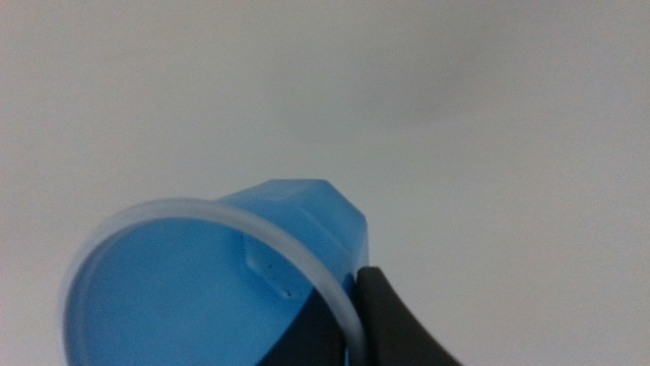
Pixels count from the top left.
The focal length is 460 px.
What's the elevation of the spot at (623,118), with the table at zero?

It's 0.0cm up.

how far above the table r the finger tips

I'd estimate 11.1cm.

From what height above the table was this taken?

It's 22.7cm up.

